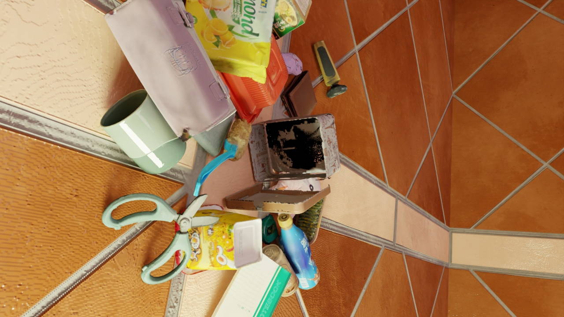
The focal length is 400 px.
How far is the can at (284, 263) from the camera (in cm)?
88.7
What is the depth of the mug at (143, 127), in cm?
61.0
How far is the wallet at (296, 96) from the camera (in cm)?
102.6
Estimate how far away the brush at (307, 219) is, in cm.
100.9
